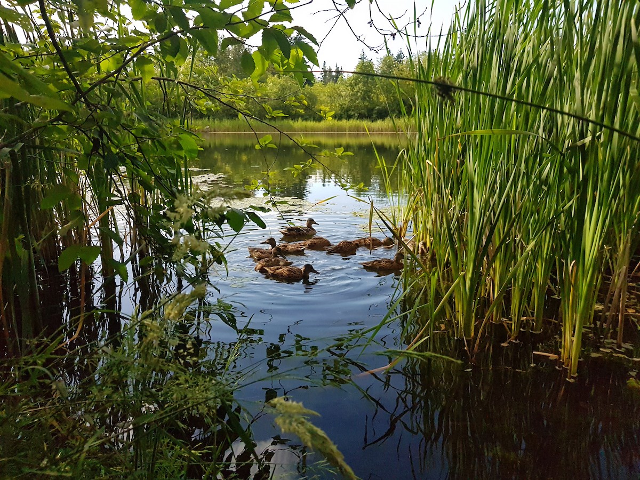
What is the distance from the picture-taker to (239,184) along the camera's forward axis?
756cm

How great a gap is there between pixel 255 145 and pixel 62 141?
3.01 ft

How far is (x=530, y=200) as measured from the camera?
7.87ft

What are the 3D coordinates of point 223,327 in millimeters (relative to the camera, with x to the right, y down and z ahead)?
(-657, 595, 3131)

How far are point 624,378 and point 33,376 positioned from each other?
265 centimetres

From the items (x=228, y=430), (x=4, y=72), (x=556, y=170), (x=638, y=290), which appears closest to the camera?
(x=4, y=72)

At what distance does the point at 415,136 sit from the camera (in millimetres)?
3785

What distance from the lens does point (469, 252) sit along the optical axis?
99.9 inches

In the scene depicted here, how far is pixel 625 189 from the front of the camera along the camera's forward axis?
213 centimetres

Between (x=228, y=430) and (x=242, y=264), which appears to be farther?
(x=242, y=264)

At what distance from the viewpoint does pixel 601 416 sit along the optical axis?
6.82 feet

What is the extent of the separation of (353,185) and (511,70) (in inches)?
43.6

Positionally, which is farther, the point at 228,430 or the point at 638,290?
the point at 638,290

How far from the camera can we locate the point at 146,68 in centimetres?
182

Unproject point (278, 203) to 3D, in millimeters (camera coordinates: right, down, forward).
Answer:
(-251, -222, 2783)

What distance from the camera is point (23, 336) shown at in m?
1.97

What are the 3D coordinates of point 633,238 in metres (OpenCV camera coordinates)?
(1.84, -0.01, 2.69)

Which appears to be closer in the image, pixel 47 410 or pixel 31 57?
pixel 47 410

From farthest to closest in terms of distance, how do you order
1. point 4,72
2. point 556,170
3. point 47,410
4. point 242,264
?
1. point 242,264
2. point 556,170
3. point 47,410
4. point 4,72

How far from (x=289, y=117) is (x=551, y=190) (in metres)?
1.53

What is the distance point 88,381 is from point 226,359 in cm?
70

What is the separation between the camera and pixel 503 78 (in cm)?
235

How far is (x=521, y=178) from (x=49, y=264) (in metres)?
3.93
